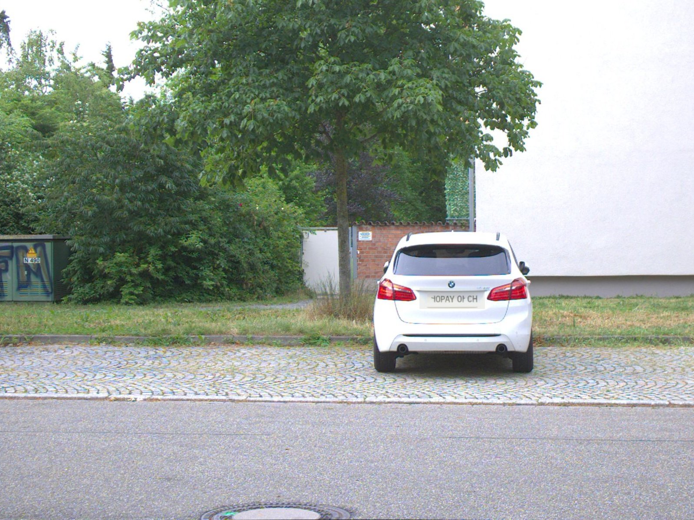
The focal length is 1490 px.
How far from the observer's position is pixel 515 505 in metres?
7.85

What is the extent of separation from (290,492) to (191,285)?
2192 centimetres

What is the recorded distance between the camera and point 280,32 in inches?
831

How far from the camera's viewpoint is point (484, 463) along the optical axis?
9431 millimetres

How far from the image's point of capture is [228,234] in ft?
97.6

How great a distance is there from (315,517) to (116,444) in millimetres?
3189

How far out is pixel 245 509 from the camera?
7.71 meters

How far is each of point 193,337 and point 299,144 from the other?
3310mm

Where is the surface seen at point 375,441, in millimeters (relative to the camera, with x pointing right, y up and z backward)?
(202, -1276, -10489)

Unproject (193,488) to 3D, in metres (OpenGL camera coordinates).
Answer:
(-0.87, -1.29, -8.42)

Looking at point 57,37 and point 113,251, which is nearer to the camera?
point 113,251

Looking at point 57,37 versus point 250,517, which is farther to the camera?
point 57,37

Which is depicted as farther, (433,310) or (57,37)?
(57,37)

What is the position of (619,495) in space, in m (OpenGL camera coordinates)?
(1.51, -1.29, -8.23)

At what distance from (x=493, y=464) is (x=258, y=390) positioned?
619 centimetres

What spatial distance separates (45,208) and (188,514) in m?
21.8

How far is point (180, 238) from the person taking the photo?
2899 cm

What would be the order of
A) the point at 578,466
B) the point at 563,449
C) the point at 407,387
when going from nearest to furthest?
the point at 578,466
the point at 563,449
the point at 407,387

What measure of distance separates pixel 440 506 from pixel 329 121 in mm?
14679

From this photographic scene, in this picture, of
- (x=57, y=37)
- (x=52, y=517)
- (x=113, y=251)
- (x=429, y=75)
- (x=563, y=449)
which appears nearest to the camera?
(x=52, y=517)

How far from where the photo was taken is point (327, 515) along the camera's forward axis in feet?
25.0

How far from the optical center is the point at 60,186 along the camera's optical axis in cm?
3301

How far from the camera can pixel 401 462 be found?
9.39 meters
